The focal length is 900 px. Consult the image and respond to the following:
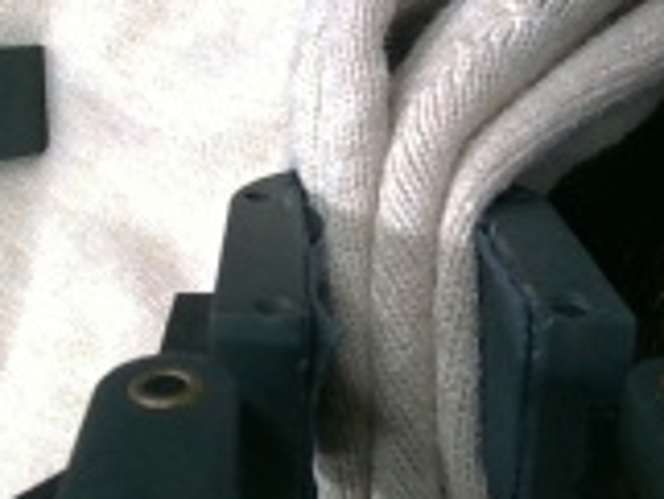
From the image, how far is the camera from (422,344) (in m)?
0.09

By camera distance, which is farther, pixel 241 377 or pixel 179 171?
pixel 179 171

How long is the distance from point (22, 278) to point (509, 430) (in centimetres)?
14.2

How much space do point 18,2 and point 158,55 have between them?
1.33 inches

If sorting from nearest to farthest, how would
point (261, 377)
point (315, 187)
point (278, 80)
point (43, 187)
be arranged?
point (261, 377)
point (315, 187)
point (278, 80)
point (43, 187)

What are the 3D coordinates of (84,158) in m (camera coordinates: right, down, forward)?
(-0.053, -0.019, 0.190)

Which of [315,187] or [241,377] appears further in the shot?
[315,187]

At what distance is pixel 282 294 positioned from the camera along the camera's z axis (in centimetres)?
7.9

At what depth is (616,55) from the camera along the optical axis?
0.10 meters

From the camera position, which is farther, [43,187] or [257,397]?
[43,187]

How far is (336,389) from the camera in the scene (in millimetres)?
93

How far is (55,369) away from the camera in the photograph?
0.625 feet

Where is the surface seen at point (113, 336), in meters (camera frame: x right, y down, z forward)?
(-0.045, 0.018, 0.183)

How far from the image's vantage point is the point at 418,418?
0.09 meters

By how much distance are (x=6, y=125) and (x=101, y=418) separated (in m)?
0.13

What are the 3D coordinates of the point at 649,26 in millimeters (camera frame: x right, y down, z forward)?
(34, -24, 96)

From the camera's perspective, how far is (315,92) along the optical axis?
3.80 inches

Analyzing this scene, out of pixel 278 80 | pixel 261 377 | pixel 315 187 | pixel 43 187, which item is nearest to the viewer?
pixel 261 377

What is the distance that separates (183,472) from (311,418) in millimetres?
19

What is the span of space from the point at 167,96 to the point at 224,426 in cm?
12.6

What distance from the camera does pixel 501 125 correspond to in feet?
0.31

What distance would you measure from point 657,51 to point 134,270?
117mm

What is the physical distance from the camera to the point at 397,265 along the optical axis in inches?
3.66
